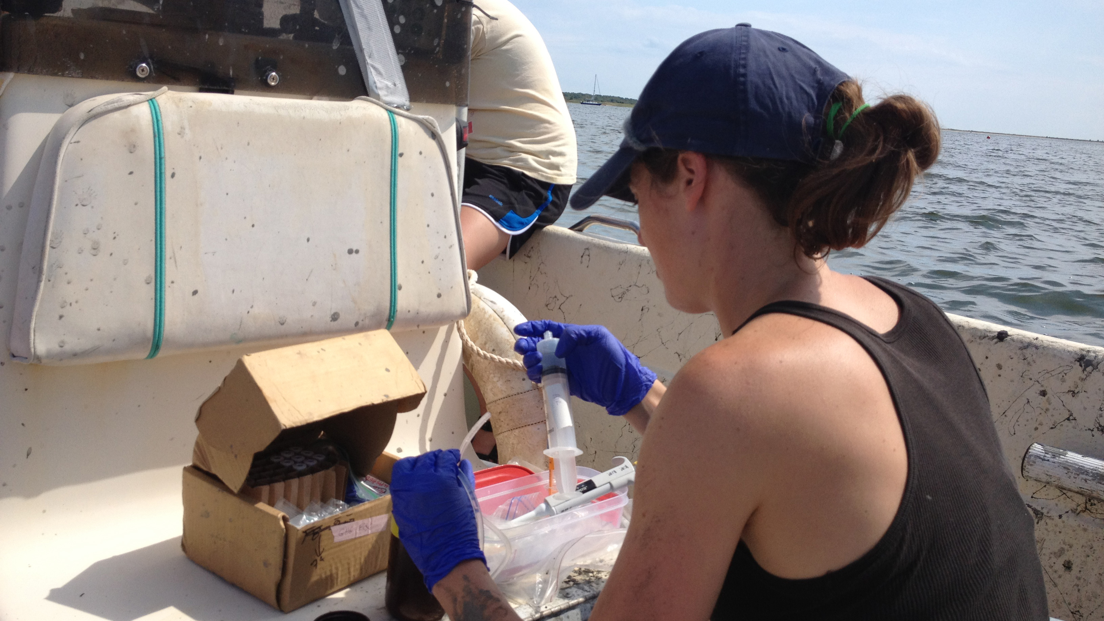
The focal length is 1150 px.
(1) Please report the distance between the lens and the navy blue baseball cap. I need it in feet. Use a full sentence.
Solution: The scene depth at the navy blue baseball cap is 3.8 feet.
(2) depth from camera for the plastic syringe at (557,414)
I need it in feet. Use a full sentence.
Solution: From the lens, the plastic syringe at (557,414) is about 5.3 feet away.
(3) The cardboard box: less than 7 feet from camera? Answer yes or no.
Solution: Yes.
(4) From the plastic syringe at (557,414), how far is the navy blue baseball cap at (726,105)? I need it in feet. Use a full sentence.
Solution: A straight line from the plastic syringe at (557,414) to the navy blue baseball cap at (726,105) would be 2.0 feet long.
